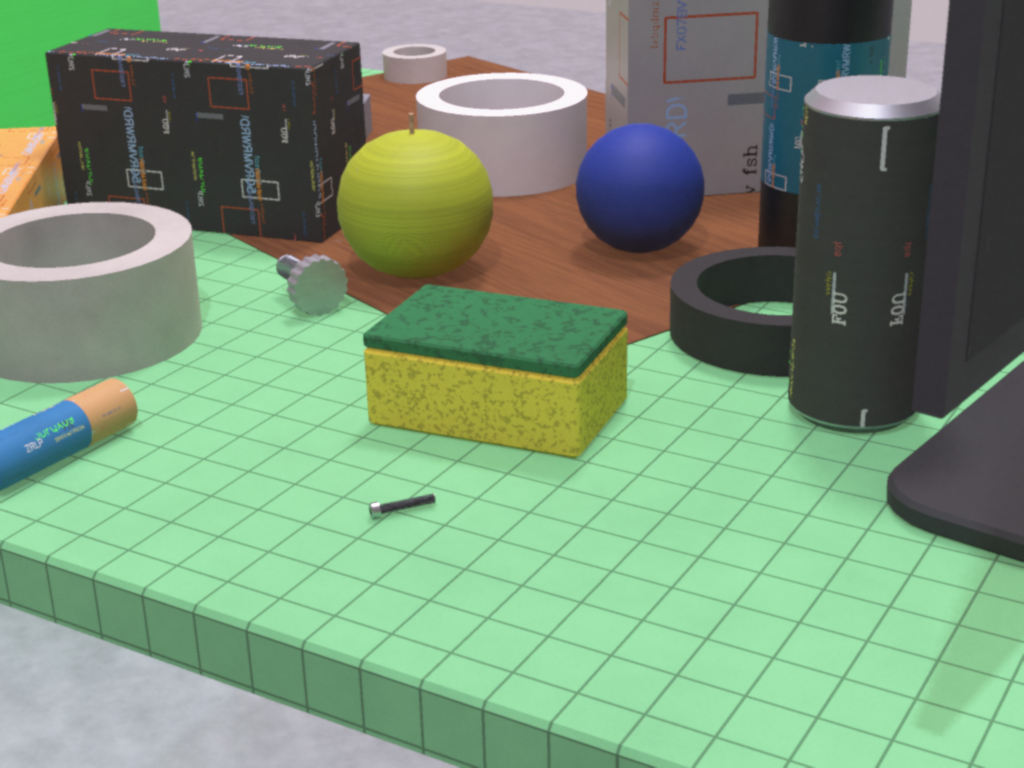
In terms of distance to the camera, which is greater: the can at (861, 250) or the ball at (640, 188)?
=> ball
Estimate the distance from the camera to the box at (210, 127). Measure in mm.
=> 846
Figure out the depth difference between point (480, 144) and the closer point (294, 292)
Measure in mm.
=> 162
